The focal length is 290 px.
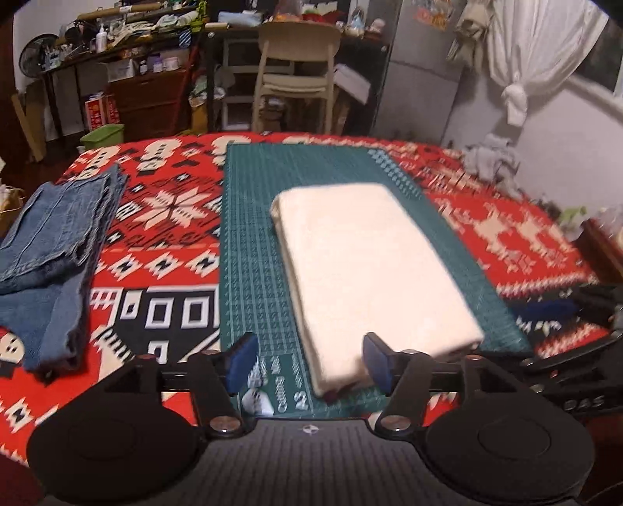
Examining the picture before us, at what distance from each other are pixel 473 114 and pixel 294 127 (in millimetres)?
1121

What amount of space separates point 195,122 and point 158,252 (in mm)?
1551

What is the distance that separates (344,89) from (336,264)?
5.121 feet

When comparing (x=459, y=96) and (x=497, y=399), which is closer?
(x=497, y=399)

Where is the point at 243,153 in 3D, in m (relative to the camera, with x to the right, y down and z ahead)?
(-0.112, -0.195, 0.441)

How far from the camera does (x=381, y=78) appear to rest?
1.341m

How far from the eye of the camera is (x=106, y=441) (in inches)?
1.71

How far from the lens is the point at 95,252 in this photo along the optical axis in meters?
0.247

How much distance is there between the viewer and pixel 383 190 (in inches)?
12.68

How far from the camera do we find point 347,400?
0.198m

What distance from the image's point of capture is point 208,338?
0.717 feet

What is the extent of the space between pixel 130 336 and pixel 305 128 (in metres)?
1.643

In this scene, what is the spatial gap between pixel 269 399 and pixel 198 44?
67.90 inches

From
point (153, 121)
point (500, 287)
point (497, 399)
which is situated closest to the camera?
point (497, 399)

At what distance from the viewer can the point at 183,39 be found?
1.084 m

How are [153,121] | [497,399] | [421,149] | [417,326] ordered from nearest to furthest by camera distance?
1. [497,399]
2. [417,326]
3. [421,149]
4. [153,121]

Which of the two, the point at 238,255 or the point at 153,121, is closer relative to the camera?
the point at 238,255

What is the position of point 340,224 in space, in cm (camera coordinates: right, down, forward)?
(2.7, -4.4, 26.3)

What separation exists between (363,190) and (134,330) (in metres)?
0.271

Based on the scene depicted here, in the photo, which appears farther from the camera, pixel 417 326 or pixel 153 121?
pixel 153 121

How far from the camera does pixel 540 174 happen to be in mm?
1039

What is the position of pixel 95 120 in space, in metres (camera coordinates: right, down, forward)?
(-1.446, -1.017, 1.341)

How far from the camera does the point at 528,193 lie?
114.1cm
